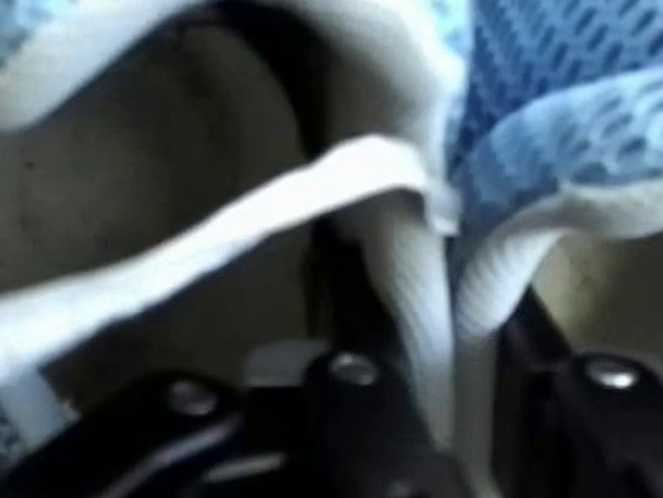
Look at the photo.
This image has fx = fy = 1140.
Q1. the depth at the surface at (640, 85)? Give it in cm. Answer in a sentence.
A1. Along the camera's viewing axis, the surface at (640, 85) is 11.9 centimeters out.

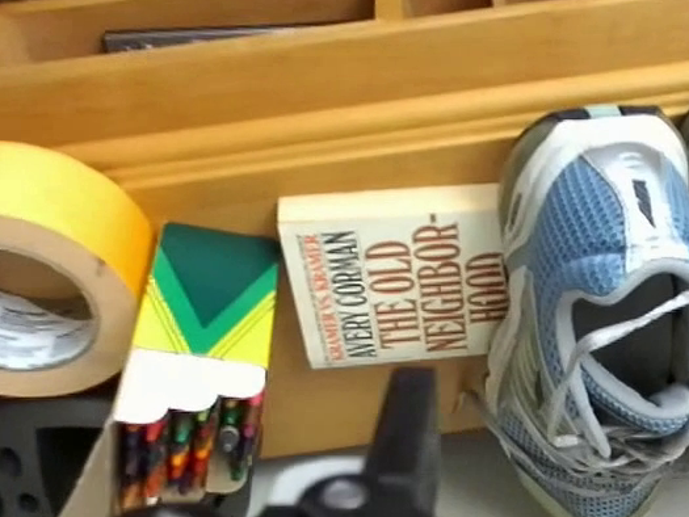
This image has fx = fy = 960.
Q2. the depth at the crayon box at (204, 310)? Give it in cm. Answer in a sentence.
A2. Along the camera's viewing axis, the crayon box at (204, 310) is 44.5 centimeters out.

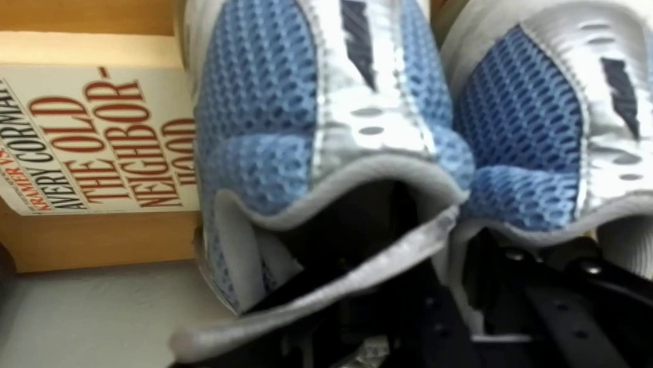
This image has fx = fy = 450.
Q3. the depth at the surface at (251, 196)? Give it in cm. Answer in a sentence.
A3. Along the camera's viewing axis, the surface at (251, 196) is 9.5 centimeters out.

